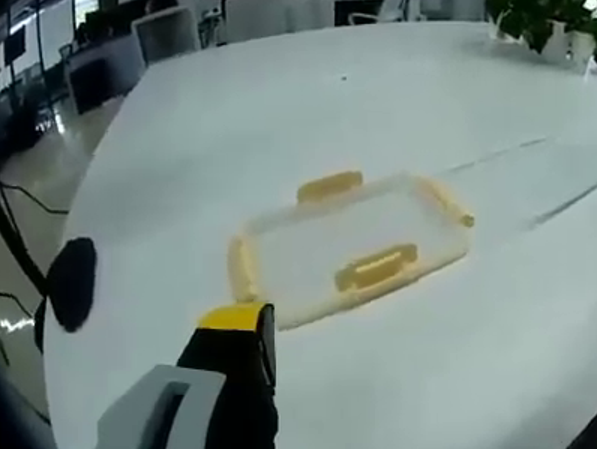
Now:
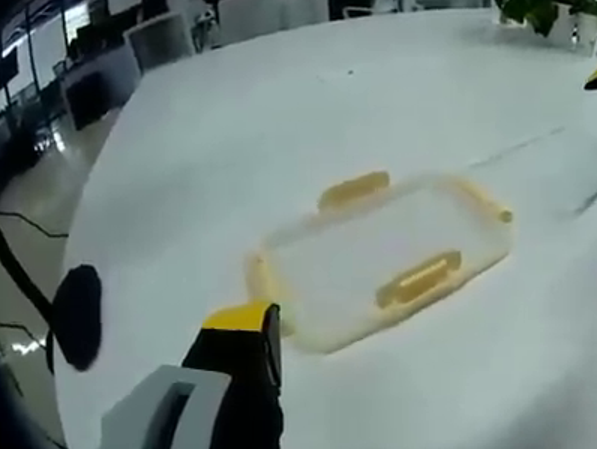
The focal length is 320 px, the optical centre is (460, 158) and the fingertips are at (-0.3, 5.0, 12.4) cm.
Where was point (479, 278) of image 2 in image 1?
[436, 273]
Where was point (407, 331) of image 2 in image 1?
[365, 315]
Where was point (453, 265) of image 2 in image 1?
[409, 257]
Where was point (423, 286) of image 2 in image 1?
[380, 274]
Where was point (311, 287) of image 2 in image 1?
[284, 270]
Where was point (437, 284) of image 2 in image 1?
[394, 274]
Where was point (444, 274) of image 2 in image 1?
[399, 265]
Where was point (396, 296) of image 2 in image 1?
[354, 281]
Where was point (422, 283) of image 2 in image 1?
[378, 271]
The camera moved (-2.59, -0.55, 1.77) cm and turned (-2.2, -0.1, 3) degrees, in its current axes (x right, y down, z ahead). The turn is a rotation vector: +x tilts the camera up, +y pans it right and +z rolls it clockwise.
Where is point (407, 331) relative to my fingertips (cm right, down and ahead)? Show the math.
Same point in image 1: (365, 315)
Lens distortion: too large to triangulate
Estimated depth: about 17.2 cm
Right of the camera: about -3.2 cm
Down from the camera: about 10.5 cm
From the fingertips = (right, down, depth) - fingertips = (-3.2, 10.5, 17.2) - (-0.3, 5.0, 12.4) = (-2.9, 5.5, 4.8) cm
Between the fingers? no
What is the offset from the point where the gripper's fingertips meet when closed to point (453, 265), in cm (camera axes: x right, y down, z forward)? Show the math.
Same point in image 1: (409, 257)
Lens distortion: small
Without the rotation = (409, 257) rotated by (2.2, 0.1, -3) degrees = (415, 246)
Parallax in x = 415 - 453 = -38 px
Pixels from centre = 415 - 460 = -45 px
Depth = (focal length * move right - pixels from centre * move ahead) / parallax = (320 * (-2.59) - (-45) * 1.77) / (-38) = (-828.8 - (-79.65)) / (-38) = -749.15 / (-38) = 19.7 cm
Right of the camera: about -0.4 cm
Down from the camera: about 6.8 cm
From the fingertips = (right, down, depth) - fingertips = (-0.4, 6.8, 19.7) - (-0.3, 5.0, 12.4) = (-0.1, 1.8, 7.3) cm
Between the fingers? no
